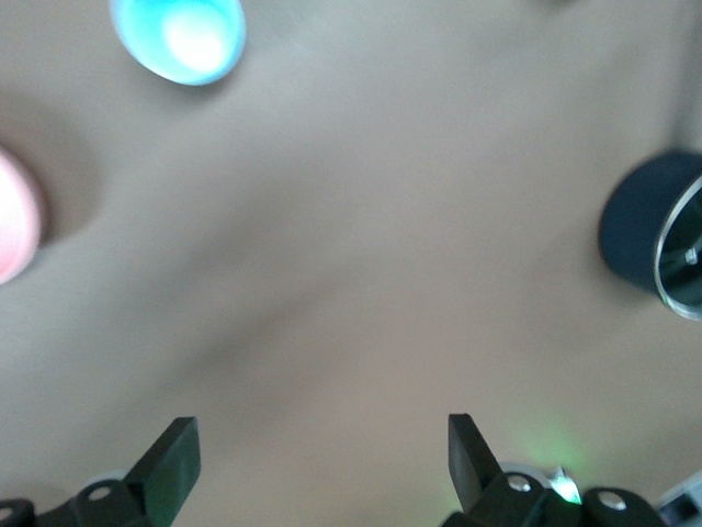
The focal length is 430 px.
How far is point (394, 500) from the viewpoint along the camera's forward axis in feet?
1.921

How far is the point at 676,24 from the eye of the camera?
1.372 ft

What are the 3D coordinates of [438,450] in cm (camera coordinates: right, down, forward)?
(11.3, 24.9, 56.7)

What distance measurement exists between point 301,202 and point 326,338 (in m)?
0.156

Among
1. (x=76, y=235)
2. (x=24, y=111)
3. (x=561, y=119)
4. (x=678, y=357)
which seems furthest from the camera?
(x=678, y=357)

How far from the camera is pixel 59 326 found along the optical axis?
0.419 metres

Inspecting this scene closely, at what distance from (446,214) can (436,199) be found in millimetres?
22

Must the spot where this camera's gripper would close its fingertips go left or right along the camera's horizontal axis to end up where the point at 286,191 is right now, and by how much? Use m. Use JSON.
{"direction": "left", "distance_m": 0.054}

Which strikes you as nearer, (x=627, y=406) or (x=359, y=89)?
(x=359, y=89)

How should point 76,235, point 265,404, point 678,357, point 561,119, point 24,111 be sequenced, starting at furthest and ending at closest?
point 678,357 → point 265,404 → point 561,119 → point 76,235 → point 24,111

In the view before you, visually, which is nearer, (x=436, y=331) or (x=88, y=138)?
(x=88, y=138)

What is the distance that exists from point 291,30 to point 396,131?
0.420 ft

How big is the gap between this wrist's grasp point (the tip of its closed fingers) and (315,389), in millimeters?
345

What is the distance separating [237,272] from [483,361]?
0.315 meters

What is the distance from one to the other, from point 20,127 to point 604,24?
53.8cm

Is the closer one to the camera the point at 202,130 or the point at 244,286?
the point at 202,130

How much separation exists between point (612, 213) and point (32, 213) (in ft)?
1.869

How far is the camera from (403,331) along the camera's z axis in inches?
19.25

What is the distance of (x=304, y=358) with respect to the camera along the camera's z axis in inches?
18.88

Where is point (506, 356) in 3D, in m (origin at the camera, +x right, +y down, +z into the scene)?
(0.191, 0.114, 0.530)

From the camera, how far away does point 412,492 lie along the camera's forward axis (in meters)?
0.586

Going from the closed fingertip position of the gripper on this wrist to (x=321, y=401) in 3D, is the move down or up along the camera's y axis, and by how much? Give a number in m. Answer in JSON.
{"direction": "down", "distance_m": 0.102}

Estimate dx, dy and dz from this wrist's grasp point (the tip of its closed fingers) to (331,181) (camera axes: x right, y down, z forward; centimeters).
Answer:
(-1.1, -14.1, 25.1)

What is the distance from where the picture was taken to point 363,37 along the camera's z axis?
0.374 metres

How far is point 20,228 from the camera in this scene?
14.53 inches

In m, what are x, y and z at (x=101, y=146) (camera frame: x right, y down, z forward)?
(-0.221, -0.104, 0.369)

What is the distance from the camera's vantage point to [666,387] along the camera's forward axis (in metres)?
0.601
